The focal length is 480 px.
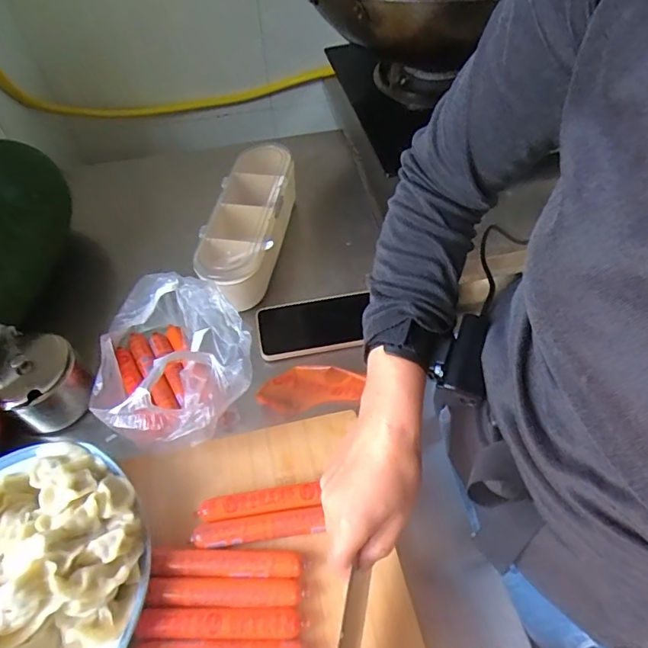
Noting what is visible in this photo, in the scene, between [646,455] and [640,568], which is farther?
[640,568]

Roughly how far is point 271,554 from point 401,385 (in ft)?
0.671

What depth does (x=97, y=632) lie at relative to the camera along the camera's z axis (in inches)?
14.77

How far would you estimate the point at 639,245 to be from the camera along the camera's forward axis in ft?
0.684

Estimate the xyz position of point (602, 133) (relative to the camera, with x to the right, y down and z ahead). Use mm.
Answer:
(129, -88, 223)

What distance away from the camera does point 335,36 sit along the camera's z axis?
104.7 centimetres

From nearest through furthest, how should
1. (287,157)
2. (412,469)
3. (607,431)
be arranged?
(607,431) → (412,469) → (287,157)

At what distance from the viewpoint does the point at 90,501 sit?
0.412 metres

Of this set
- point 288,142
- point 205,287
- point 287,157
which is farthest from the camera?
point 288,142

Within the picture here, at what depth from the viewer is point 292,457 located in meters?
0.504

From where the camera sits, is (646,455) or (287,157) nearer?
(646,455)

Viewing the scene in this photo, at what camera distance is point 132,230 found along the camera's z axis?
2.741 ft

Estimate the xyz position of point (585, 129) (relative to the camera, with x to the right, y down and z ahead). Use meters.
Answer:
(0.126, -0.093, 0.232)

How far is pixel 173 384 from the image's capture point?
1.820 ft

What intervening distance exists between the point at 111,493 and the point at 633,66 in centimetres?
46.6

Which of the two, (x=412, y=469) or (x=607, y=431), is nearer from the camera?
(x=607, y=431)

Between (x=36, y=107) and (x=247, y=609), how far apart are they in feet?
3.071

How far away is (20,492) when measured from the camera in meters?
0.454

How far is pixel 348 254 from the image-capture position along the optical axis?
861 millimetres

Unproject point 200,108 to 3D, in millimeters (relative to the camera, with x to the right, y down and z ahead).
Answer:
(-280, -487, 1090)

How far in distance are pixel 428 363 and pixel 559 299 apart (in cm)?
14.2

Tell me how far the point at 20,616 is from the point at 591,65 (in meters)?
0.501

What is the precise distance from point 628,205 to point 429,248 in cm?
16.8
